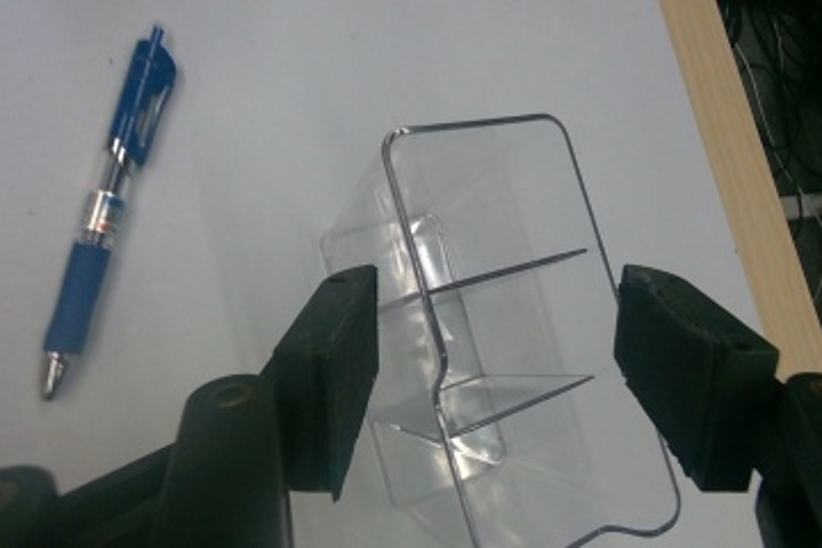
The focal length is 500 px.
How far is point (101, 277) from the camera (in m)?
0.180
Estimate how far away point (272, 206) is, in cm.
21.5
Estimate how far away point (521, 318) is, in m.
0.254
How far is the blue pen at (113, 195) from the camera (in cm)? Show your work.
Real size ≈ 14.1 cm
Edges: (49, 399), (161, 44)
Size in the image = √((161 − 49)² + (399 − 44)²) = 372 px
Depth = focal length × real size / size in the image = 500 × 14.1 / 372 = 19.0 cm
